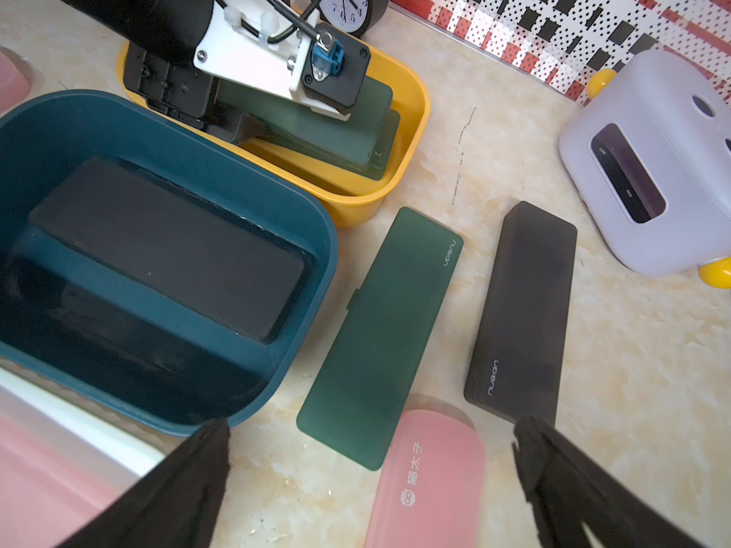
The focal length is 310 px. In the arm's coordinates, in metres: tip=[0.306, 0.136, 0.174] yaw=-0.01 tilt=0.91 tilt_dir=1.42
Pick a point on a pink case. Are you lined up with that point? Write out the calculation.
Pink case: at (431, 475)
Spot straight below the gripper: (335, 432)
Gap right in the image ≈ 0.073 m
Gap up in the image ≈ -0.027 m
Image right, in the arm's axes = (cos(yaw), sin(yaw)) = (cos(-0.01), sin(-0.01)) = (1.000, -0.010)
Image up, in the arm's axes = (-sin(yaw), cos(yaw)) = (0.010, 1.000)
Move = gap right × image right + gap up × image up = 0.073 × (1.000, -0.010) + (-0.027) × (0.010, 1.000) = (0.073, -0.028) m
New position = tip + move = (0.306, 0.136) + (0.073, -0.028) = (0.379, 0.108) m
Length of the move = √(0.073² + (-0.028)²) = 0.078 m
Lined up (within 0.02 m)? 0.078 ≥ 0.02, so no
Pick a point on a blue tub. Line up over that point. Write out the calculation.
Blue tub: at (322, 284)
Spot straight below the gripper: (335, 432)
Gap right in the image ≈ -0.017 m
Gap up in the image ≈ 0.087 m
Image right, in the arm's axes = (cos(yaw), sin(yaw)) = (cos(-0.01), sin(-0.01)) = (1.000, -0.010)
Image up, in the arm's axes = (-sin(yaw), cos(yaw)) = (0.010, 1.000)
Move = gap right × image right + gap up × image up = -0.017 × (1.000, -0.010) + 0.087 × (0.010, 1.000) = (-0.016, 0.087) m
New position = tip + move = (0.306, 0.136) + (-0.016, 0.087) = (0.290, 0.223) m
Length of the move = √((-0.016)² + 0.087²) = 0.088 m
Lined up before the move (within 0.02 m)? 0.088 ≥ 0.02, so no
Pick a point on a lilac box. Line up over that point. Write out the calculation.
Lilac box: at (678, 166)
Spot straight below the gripper: (335, 432)
Gap right in the image ≈ 0.287 m
Gap up in the image ≈ 0.200 m
Image right, in the arm's axes = (cos(yaw), sin(yaw)) = (cos(-0.01), sin(-0.01)) = (1.000, -0.010)
Image up, in the arm's axes = (-sin(yaw), cos(yaw)) = (0.010, 1.000)
Move = gap right × image right + gap up × image up = 0.287 × (1.000, -0.010) + 0.200 × (0.010, 1.000) = (0.289, 0.197) m
New position = tip + move = (0.306, 0.136) + (0.289, 0.197) = (0.595, 0.333) m
Length of the move = √(0.289² + 0.197²) = 0.350 m
Lined up before the move (within 0.02 m)? 0.350 ≥ 0.02, so no
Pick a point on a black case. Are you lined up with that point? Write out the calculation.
Black case: at (521, 307)
Spot straight below the gripper: (335, 432)
Gap right in the image ≈ 0.164 m
Gap up in the image ≈ 0.097 m
Image right, in the arm's axes = (cos(yaw), sin(yaw)) = (cos(-0.01), sin(-0.01)) = (1.000, -0.010)
Image up, in the arm's axes = (-sin(yaw), cos(yaw)) = (0.010, 1.000)
Move = gap right × image right + gap up × image up = 0.164 × (1.000, -0.010) + 0.097 × (0.010, 1.000) = (0.165, 0.095) m
New position = tip + move = (0.306, 0.136) + (0.165, 0.095) = (0.471, 0.231) m
Length of the move = √(0.165² + 0.095²) = 0.190 m
Lined up (within 0.02 m)? 0.190 ≥ 0.02, so no
